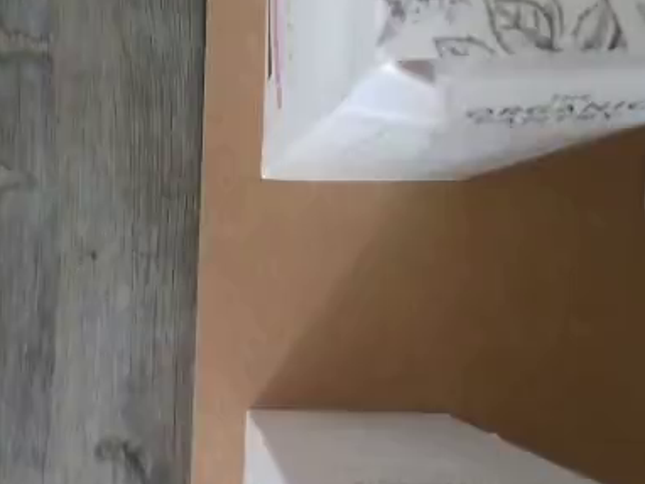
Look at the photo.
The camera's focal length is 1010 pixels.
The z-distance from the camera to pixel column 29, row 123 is 38.2 centimeters.
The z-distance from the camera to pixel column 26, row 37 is 38.3 centimeters.
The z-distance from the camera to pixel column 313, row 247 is 32.7 centimeters.
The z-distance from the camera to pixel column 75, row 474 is 38.2 centimeters.
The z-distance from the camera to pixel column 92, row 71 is 38.7 centimeters.
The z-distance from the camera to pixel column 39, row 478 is 38.0 centimeters.
